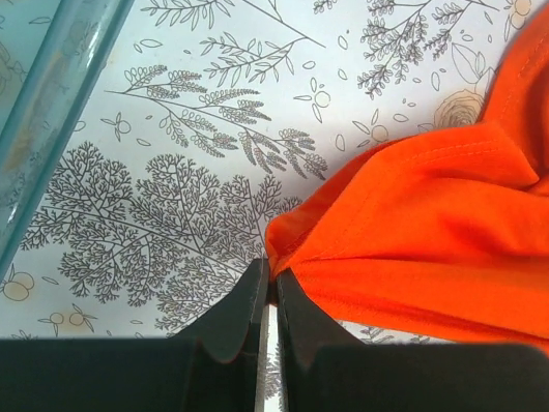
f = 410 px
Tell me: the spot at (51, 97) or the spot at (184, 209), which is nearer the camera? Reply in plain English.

the spot at (51, 97)

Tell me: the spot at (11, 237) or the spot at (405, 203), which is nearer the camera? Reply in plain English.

the spot at (11, 237)

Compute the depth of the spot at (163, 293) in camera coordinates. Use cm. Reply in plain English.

Approximately 21 centimetres.

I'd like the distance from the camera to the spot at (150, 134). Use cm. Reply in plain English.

It's roughly 19 centimetres from the lens.

